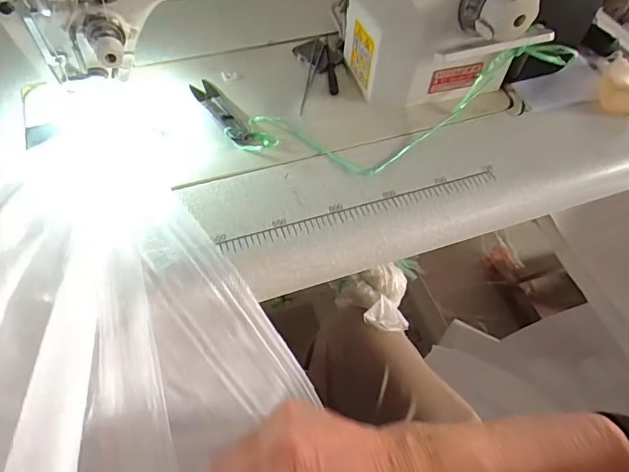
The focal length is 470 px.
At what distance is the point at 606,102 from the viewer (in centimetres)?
45.3

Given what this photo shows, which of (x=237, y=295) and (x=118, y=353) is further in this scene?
(x=237, y=295)

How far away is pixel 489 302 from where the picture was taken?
3.451 ft

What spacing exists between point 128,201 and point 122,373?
13.5 centimetres

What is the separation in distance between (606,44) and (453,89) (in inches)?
7.39

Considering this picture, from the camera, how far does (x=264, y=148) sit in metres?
0.423

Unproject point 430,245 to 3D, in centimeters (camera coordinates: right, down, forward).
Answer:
(9.8, 0.8, 40.1)

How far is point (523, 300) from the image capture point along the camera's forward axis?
0.977 meters

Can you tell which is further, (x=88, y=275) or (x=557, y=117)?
(x=557, y=117)

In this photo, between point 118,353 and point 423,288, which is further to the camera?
point 423,288

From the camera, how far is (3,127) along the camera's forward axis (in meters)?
0.425

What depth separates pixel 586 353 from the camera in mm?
660

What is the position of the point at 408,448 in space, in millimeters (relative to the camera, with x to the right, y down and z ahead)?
(54, 121, 269)

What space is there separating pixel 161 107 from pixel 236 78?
0.263 feet

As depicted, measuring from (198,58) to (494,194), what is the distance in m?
0.325

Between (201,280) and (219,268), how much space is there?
1.5cm

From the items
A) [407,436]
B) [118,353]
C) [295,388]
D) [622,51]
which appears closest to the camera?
[407,436]

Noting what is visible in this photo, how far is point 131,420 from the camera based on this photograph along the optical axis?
299mm

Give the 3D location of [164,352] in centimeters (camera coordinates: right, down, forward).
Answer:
(-11.3, 8.8, 35.6)

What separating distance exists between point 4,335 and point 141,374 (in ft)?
0.295

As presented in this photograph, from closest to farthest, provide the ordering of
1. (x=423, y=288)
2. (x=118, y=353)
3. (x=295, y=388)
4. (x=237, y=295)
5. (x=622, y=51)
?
(x=118, y=353)
(x=237, y=295)
(x=295, y=388)
(x=622, y=51)
(x=423, y=288)

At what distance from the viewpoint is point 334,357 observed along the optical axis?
1.726 feet

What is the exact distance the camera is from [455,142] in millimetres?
436
